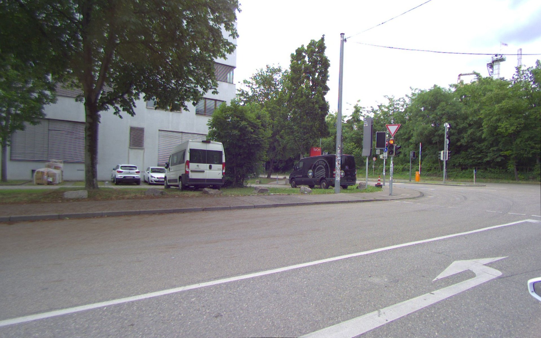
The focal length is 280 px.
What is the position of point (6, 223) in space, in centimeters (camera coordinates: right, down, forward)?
(-636, 120, 662)

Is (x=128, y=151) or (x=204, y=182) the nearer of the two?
(x=204, y=182)

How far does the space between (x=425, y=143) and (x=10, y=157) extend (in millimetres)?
50974

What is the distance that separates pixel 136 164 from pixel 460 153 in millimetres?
39537

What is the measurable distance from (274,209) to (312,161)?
397 inches

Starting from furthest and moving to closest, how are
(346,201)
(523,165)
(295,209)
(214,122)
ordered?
1. (523,165)
2. (214,122)
3. (346,201)
4. (295,209)

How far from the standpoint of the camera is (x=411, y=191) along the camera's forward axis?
17.8m

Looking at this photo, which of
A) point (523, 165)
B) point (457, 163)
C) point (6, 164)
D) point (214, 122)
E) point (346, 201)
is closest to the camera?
point (346, 201)

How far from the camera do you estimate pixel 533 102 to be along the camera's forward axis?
2888 cm

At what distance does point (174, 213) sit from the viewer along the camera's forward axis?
8471 mm

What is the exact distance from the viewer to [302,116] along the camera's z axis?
29252 millimetres

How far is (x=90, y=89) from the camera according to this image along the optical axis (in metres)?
11.2

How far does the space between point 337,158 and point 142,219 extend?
11.6 m

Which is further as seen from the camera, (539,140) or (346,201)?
(539,140)

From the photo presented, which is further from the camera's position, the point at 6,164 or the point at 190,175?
the point at 6,164

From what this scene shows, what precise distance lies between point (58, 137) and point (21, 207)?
63.0 ft

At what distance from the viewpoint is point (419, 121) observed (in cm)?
3869

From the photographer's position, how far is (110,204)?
29.2ft

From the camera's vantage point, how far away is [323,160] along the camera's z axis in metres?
18.9

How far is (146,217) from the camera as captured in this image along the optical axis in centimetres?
790

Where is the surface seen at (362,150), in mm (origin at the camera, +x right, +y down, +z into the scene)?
(6599, -1435, 20292)

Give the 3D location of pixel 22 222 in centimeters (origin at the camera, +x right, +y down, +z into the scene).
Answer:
(-602, 120, 667)

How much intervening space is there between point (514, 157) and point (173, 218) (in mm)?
39302
